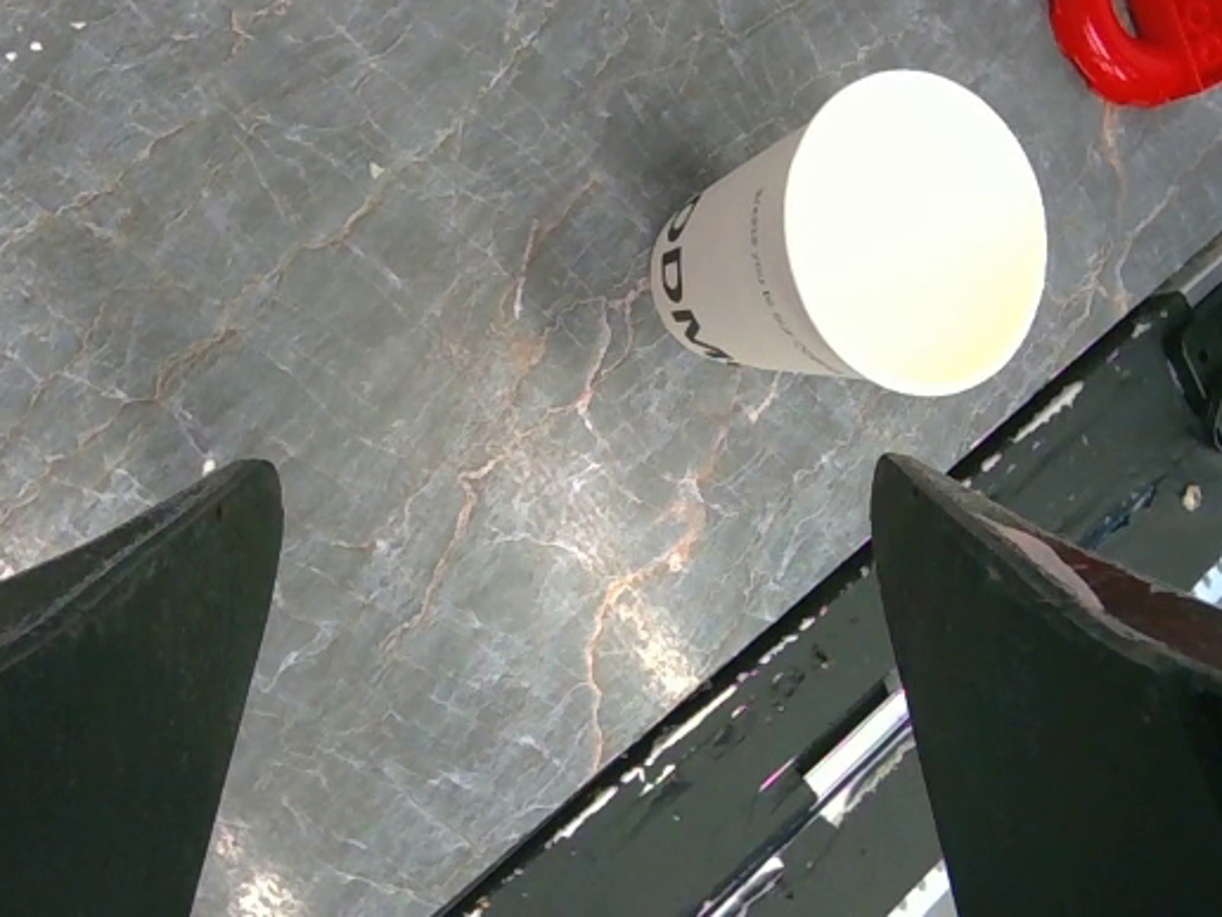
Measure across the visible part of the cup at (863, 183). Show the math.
Actual size ~ 8.1 cm
Edge pixels: (829, 372), (883, 74)
Apparent size = sqrt((883 - 829)**2 + (372 - 74)**2) = 303 px
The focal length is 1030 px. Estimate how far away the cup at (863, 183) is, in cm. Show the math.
Depth = focal length * actual size / apparent size = 1030 * 8.1 / 303 = 27.5 cm
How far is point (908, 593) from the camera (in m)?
0.13
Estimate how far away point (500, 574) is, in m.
0.34
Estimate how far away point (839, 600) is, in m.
0.39
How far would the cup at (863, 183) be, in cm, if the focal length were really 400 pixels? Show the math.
Depth = focal length * actual size / apparent size = 400 * 8.1 / 303 = 10.7 cm
